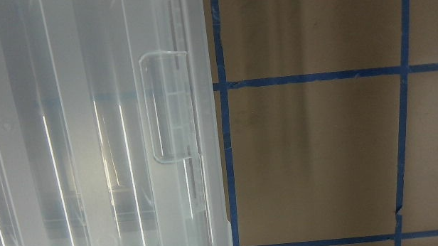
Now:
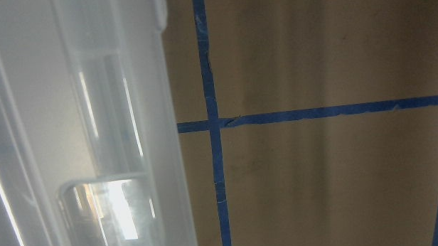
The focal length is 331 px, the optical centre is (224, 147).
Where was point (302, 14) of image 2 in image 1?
[285, 7]
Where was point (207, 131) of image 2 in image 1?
[218, 91]
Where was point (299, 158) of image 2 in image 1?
[286, 114]
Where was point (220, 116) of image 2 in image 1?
[227, 80]
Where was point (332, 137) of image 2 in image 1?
[310, 98]
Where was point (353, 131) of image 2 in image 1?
[326, 94]
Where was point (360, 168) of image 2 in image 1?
[333, 124]
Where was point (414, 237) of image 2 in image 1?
[381, 185]
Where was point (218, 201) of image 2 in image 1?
[225, 148]
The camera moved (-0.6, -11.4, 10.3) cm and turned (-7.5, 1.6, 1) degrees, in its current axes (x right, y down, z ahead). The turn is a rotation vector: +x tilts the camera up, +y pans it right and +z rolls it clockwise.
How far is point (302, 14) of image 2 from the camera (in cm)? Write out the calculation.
In image 1: (285, 7)
Lens distortion: small
Corrected for the turn = (285, 7) rotated by (7.5, -1.6, -1) degrees = (276, -48)
Parallax in y = -48 − 14 = -62 px
Pixels from centre = -48 − 147 = -195 px
Depth = (focal length × move down − pixels from centre × move ahead) ÷ parallax = (331 × (-11.4) − (-195) × 10.3) ÷ (-62) = (-3773.4 − (-2008.5)) ÷ (-62) = -1764.9 ÷ (-62) = 28.5 cm
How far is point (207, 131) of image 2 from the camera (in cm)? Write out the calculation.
In image 1: (218, 91)
Lens distortion: small
Corrected for the turn = (218, 91) rotated by (7.5, -1.6, -1) degrees = (207, 45)
Parallax in y = 45 − 131 = -86 px
Pixels from centre = 45 − 147 = -102 px
Depth = (focal length × move down − pixels from centre × move ahead) ÷ parallax = (331 × (-11.4) − (-102) × 10.3) ÷ (-86) = (-3773.4 − (-1050.6)) ÷ (-86) = -2722.8 ÷ (-86) = 31.7 cm
